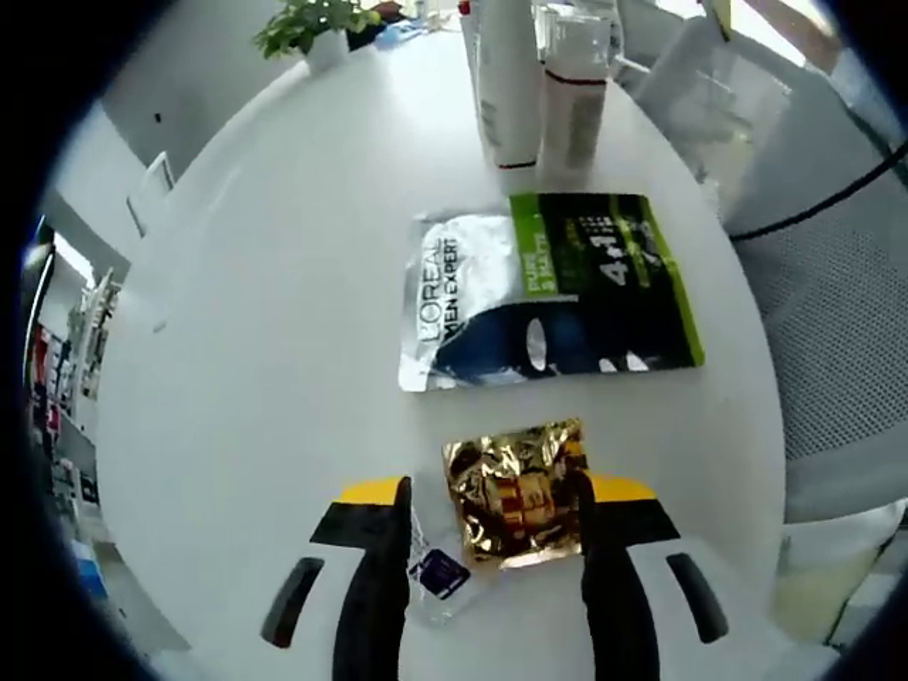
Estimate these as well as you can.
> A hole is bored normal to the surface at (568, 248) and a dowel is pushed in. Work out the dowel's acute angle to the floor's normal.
0 deg
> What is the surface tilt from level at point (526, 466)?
5 deg
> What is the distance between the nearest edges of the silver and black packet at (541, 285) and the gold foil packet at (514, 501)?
0.019 m
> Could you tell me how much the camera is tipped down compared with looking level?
67 deg
